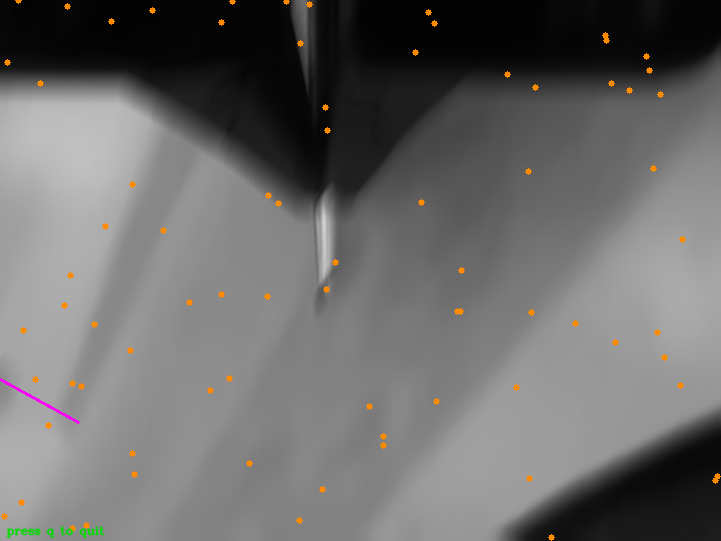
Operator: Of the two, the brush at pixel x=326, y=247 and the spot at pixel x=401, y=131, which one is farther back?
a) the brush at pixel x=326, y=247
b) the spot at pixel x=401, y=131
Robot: a)
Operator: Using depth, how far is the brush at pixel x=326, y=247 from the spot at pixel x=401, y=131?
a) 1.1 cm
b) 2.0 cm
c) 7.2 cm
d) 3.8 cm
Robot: d)
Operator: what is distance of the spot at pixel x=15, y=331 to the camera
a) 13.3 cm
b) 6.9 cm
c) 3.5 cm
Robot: a)
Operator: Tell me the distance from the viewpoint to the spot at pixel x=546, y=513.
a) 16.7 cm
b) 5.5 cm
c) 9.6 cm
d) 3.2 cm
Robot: c)
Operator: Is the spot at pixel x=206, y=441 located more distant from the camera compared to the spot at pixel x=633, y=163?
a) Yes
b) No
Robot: a)
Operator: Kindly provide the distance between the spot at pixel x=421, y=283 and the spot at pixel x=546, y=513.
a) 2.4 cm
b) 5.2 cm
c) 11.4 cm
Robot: b)
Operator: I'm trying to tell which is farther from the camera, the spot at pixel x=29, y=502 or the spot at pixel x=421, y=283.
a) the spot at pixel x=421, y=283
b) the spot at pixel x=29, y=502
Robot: b)
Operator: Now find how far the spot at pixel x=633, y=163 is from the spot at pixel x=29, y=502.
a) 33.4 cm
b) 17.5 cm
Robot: b)
